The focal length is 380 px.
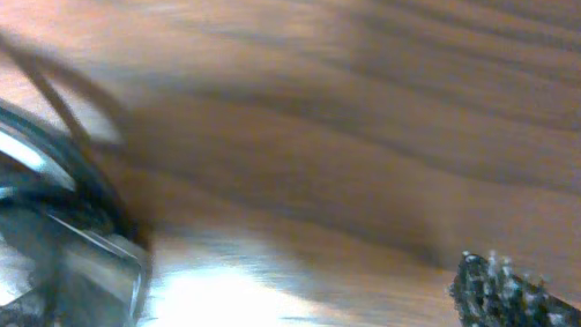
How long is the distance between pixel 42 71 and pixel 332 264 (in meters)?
0.088

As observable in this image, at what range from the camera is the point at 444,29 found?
96 mm

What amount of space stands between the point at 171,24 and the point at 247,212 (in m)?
0.050

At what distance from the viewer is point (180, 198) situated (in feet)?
0.314

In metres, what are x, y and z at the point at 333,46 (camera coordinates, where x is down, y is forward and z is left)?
(-0.029, 0.094, -0.010)

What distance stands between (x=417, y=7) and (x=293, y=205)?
0.192ft

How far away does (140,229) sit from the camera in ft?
0.314

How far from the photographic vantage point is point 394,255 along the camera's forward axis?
0.105m

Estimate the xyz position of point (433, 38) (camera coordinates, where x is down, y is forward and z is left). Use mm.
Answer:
(-32, 96, -36)

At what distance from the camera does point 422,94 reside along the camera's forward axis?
0.098m

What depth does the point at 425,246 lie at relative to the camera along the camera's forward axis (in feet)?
0.346

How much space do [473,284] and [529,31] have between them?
6.6 centimetres

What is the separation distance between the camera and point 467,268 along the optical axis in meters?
0.102

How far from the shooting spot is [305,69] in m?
0.094

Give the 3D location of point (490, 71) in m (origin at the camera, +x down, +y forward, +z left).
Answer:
(-0.024, 0.099, -0.052)

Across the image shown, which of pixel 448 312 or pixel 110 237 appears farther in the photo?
pixel 448 312

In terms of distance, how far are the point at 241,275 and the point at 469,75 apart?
0.261ft

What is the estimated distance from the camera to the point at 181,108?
0.302 ft

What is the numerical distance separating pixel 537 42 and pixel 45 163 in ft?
0.414
